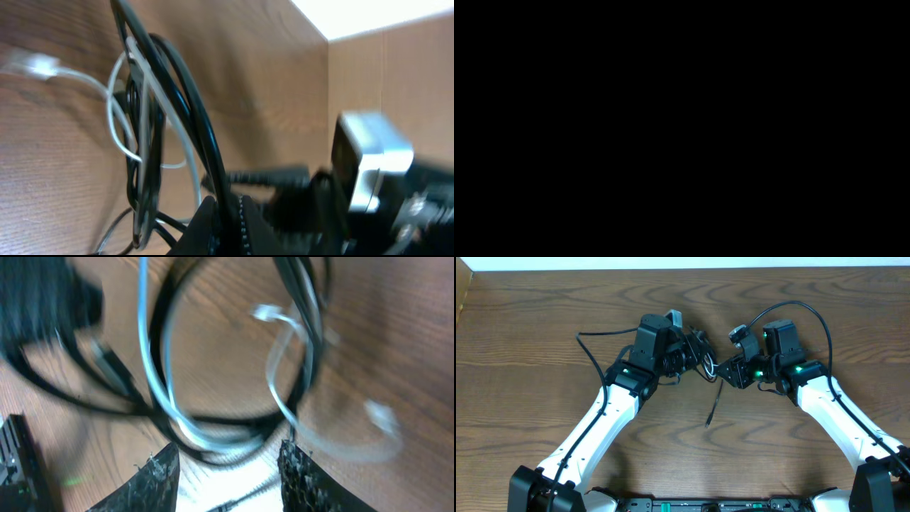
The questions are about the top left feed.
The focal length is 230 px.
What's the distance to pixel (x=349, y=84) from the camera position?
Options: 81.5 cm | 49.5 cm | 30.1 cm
81.5 cm
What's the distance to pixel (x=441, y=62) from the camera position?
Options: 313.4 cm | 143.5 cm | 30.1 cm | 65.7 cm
65.7 cm
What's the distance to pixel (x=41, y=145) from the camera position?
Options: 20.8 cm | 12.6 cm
20.8 cm
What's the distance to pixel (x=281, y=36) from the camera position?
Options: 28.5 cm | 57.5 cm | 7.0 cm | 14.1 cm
57.5 cm
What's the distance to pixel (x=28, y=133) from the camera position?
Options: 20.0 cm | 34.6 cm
20.0 cm
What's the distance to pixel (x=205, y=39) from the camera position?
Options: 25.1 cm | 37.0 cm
37.0 cm
